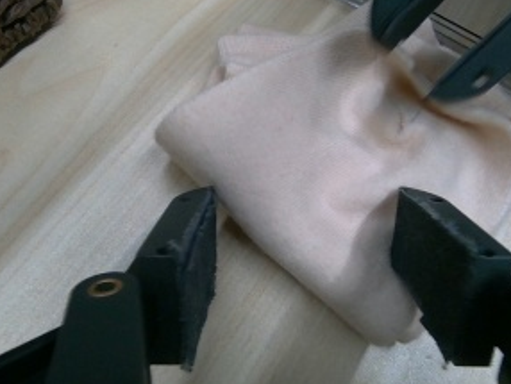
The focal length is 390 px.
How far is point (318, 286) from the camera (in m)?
0.10
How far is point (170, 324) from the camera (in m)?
0.07
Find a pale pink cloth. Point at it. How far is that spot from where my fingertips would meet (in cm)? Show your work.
Where the fingertips would meet: pixel (304, 220), depth: about 11.4 cm
Pale pink cloth: pixel (315, 131), depth: about 10.0 cm
Ahead = object depth - fingertip depth = 10.0 - 11.4 = -1.4 cm
Right of the fingertips: about 0.2 cm
Down from the fingertips: about -2.4 cm
Total distance = sqrt(ahead^2 + right^2 + down^2) = sqrt((-1.4)^2 + 0.2^2 + (-2.4)^2) = 2.8 cm
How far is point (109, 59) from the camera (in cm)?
13.5
